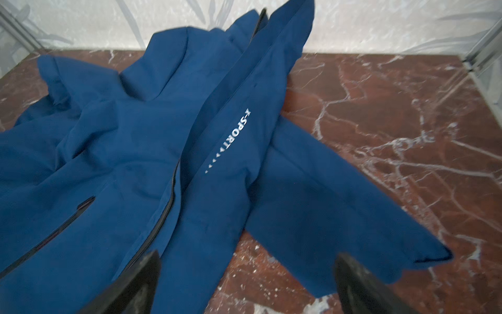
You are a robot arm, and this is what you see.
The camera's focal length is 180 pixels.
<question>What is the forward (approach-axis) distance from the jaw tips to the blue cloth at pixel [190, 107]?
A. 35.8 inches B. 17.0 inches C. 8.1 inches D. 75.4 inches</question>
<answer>C.</answer>
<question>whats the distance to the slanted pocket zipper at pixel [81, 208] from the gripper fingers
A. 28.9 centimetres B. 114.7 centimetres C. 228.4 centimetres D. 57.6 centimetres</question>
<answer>A.</answer>
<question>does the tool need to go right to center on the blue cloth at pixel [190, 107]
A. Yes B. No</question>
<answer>B.</answer>
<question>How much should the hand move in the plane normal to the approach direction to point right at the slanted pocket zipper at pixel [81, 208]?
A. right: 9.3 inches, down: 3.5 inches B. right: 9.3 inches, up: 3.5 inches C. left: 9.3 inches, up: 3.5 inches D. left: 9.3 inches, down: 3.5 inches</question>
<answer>D.</answer>
